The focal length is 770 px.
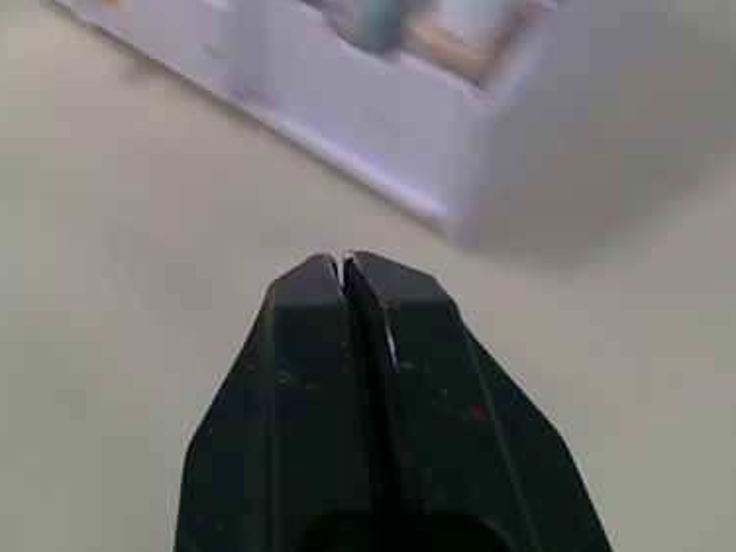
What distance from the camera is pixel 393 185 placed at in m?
0.314

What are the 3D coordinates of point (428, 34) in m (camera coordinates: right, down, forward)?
(0.021, -0.086, 0.273)

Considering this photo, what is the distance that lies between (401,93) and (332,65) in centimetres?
3.2

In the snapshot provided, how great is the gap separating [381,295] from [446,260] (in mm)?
238

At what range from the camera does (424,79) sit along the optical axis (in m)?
0.273

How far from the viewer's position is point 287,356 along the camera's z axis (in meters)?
0.070

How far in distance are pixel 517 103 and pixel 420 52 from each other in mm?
39

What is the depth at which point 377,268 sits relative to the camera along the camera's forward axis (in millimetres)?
83

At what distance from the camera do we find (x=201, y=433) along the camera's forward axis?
0.221ft

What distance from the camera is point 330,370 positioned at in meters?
0.069

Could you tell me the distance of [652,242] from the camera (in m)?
0.330

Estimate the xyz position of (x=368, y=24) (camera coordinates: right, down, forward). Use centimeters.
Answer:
(0.0, -9.6, 29.2)

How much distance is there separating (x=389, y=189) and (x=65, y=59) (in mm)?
178

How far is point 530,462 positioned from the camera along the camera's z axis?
0.066 metres

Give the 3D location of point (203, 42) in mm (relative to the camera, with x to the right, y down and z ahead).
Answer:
(-71, -101, 323)

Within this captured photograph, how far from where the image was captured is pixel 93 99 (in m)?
0.346

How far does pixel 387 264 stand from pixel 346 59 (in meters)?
0.220
